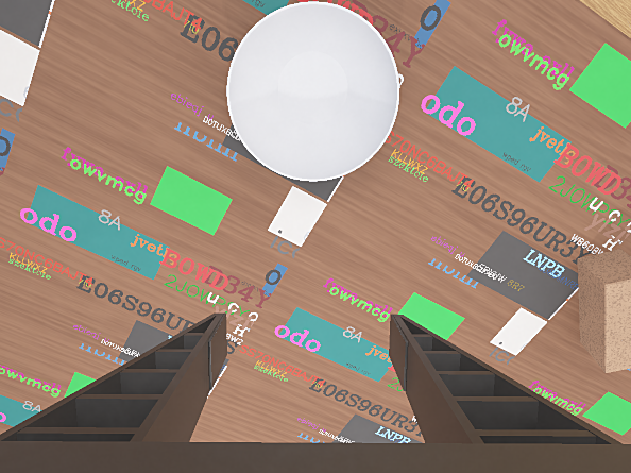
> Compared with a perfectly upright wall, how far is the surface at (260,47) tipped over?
39°
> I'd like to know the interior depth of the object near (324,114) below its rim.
1.5 in
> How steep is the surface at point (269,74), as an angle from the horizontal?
37°
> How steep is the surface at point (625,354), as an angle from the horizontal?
0°
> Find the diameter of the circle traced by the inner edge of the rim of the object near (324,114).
4.0 in
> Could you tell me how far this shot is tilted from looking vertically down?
25°
